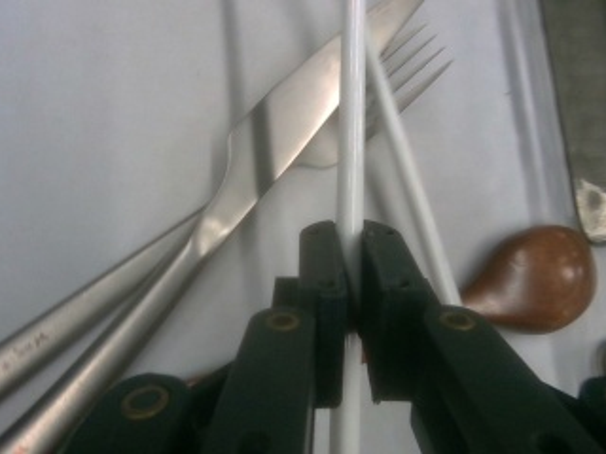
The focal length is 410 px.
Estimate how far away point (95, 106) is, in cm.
13.1
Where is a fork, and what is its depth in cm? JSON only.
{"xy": [2, 367], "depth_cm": 11.1}
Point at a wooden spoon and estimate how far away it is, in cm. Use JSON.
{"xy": [533, 290], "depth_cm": 15.3}
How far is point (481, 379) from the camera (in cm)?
5.5
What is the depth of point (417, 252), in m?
0.157
